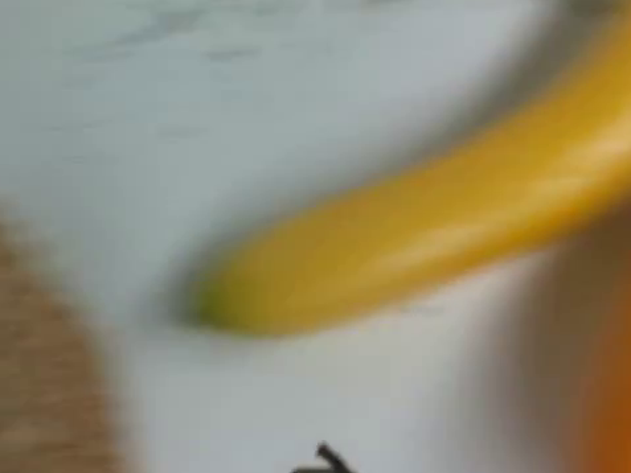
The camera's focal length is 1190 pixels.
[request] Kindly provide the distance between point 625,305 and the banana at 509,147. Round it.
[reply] Roughly 0.05 m
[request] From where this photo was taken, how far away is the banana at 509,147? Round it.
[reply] Roughly 0.32 m
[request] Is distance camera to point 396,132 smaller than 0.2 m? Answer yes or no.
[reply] No
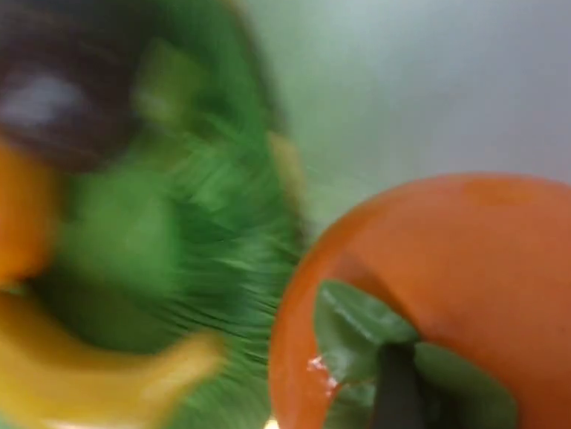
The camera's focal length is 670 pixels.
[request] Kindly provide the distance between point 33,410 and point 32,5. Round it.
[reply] Roughly 0.14 m
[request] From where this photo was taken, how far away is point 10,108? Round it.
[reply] Roughly 0.20 m
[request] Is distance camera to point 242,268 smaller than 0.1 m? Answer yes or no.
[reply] No
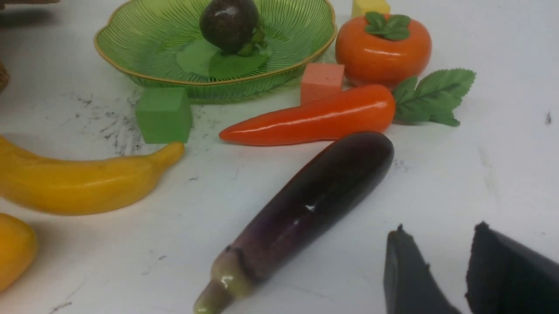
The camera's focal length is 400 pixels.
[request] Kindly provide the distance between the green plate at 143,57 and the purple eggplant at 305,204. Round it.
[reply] Roughly 0.28 m
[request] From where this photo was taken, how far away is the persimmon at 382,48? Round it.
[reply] Roughly 0.34 m
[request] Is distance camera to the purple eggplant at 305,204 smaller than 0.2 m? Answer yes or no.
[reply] No
